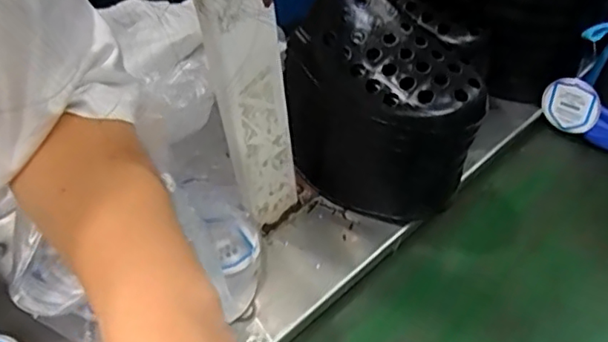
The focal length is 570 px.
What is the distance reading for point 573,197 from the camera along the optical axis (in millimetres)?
461

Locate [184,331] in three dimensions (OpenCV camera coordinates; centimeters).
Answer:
(-4.3, 5.8, 21.4)

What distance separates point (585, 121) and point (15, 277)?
455mm

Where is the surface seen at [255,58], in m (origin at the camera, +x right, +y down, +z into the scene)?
(-0.028, -0.066, 0.334)

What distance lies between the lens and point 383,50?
0.375 metres

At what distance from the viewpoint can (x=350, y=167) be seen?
416mm

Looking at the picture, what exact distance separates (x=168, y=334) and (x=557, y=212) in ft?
1.152

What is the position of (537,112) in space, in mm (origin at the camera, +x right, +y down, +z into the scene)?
(208, -52, 500)

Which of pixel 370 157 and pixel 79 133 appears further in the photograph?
pixel 370 157

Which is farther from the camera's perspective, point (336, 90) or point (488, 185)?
point (488, 185)

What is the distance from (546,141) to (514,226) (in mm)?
99

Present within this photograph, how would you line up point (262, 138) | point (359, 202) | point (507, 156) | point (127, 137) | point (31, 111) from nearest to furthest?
1. point (31, 111)
2. point (127, 137)
3. point (262, 138)
4. point (359, 202)
5. point (507, 156)

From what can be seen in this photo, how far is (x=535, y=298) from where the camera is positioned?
0.403 m

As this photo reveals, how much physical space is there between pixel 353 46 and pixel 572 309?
23.6 cm

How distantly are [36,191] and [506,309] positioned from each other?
0.309 m

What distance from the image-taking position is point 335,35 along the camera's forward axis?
38.4 centimetres

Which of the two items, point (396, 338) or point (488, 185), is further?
point (488, 185)

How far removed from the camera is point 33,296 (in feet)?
1.276

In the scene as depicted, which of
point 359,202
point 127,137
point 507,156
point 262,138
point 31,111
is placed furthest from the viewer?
point 507,156

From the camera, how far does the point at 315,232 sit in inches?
17.27

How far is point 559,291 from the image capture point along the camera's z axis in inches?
15.90

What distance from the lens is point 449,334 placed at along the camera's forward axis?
394mm
